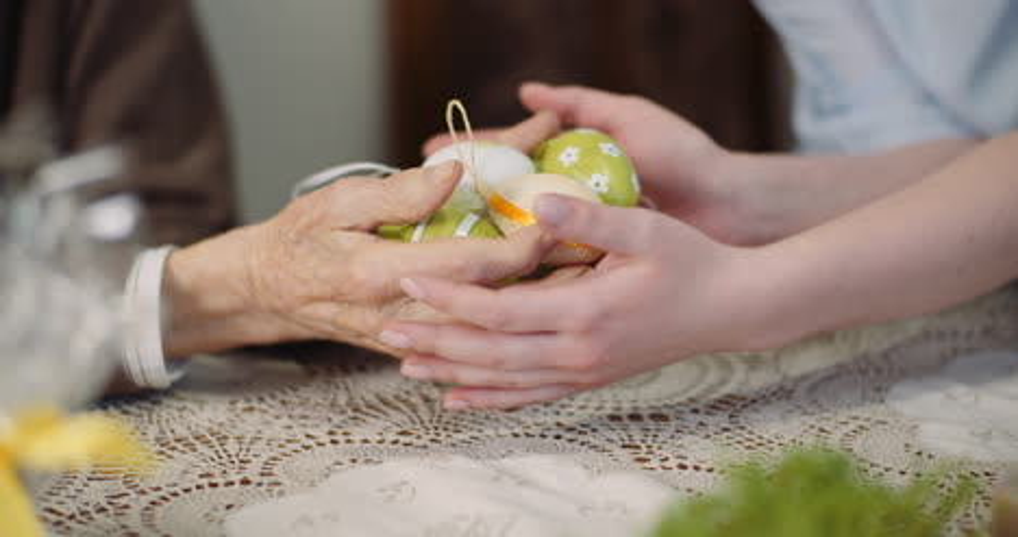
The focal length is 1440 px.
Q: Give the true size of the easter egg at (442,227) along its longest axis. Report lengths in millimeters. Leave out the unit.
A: 55
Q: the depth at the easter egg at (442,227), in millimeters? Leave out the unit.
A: 698
